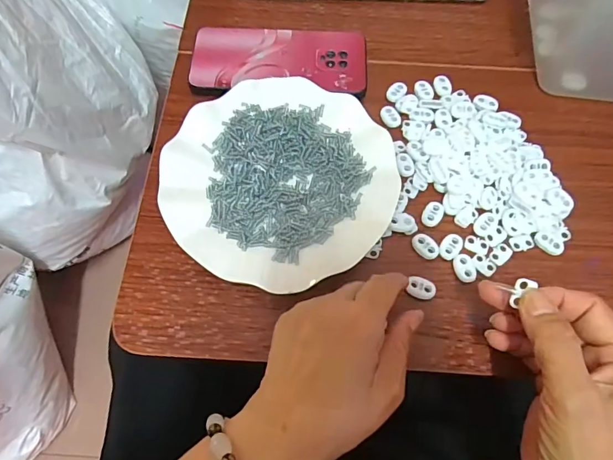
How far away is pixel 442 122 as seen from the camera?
0.384 meters

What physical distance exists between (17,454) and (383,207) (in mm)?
708

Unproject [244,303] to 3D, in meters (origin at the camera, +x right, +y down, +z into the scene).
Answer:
(-0.047, 0.055, 0.324)

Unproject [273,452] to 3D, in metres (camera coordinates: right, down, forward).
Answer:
(-0.017, 0.115, 0.223)

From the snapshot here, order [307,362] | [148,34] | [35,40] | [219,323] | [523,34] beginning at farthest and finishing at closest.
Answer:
[148,34]
[35,40]
[523,34]
[219,323]
[307,362]

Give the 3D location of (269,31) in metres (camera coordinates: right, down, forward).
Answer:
(-0.037, -0.195, 0.422)

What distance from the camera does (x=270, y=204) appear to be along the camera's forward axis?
13.58 inches

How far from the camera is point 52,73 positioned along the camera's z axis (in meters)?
0.543

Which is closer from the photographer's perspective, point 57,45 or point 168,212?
point 168,212

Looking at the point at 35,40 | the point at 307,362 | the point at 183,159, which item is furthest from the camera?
the point at 35,40

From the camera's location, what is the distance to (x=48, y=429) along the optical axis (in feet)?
2.310

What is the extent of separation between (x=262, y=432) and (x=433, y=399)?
0.233 meters

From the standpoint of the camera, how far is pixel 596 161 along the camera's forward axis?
1.246ft

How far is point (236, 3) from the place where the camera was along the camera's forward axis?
0.459m

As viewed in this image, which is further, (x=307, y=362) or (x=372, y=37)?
(x=372, y=37)

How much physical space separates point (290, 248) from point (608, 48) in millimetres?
370

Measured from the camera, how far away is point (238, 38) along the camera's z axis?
41.7 centimetres

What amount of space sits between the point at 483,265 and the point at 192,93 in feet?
0.976

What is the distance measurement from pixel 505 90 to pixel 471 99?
0.125ft

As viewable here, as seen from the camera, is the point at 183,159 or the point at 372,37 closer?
the point at 183,159

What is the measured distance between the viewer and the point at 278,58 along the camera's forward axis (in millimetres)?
407

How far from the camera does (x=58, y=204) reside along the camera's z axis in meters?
0.637

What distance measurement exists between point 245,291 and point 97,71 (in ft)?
1.491
